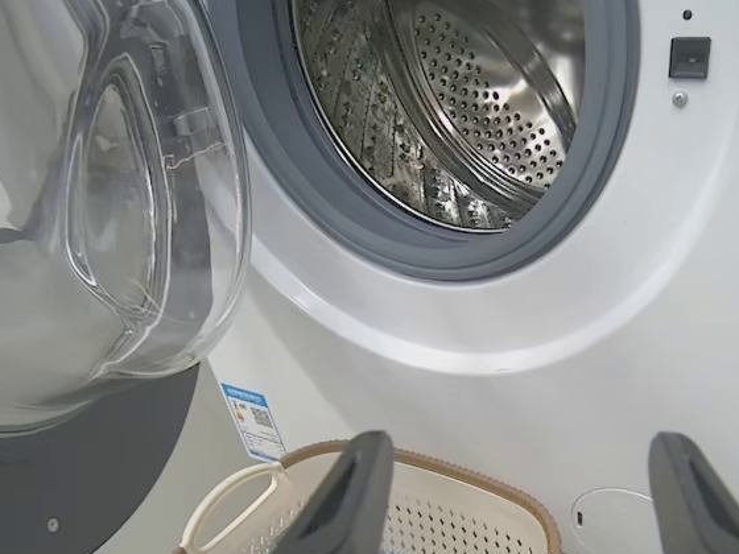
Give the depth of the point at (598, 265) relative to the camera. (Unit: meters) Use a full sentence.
The point at (598, 265) has a depth from the camera of 0.426 meters.

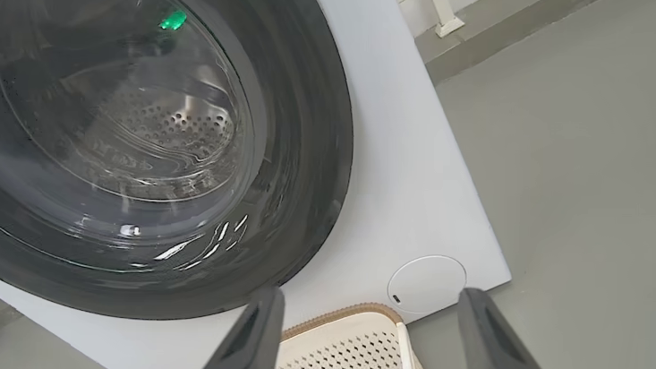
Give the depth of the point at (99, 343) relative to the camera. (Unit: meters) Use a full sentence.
The point at (99, 343) has a depth from the camera of 0.598 meters.

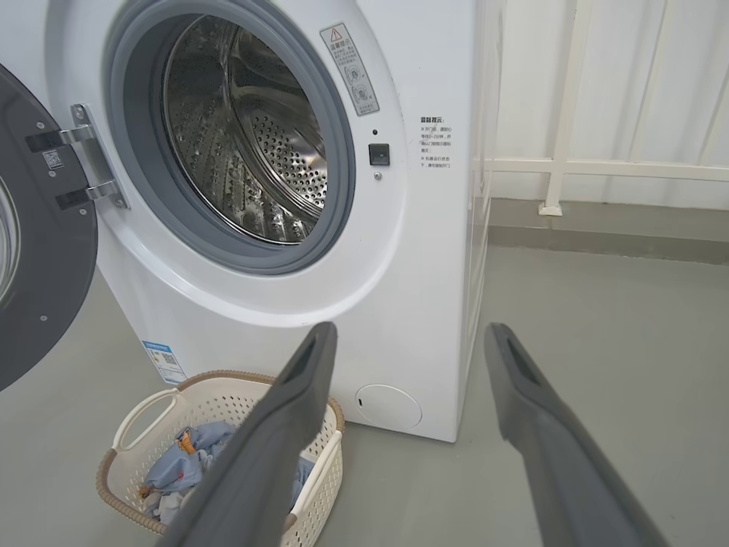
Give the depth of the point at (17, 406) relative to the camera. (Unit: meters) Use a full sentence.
The point at (17, 406) has a depth from the camera of 0.768 meters.

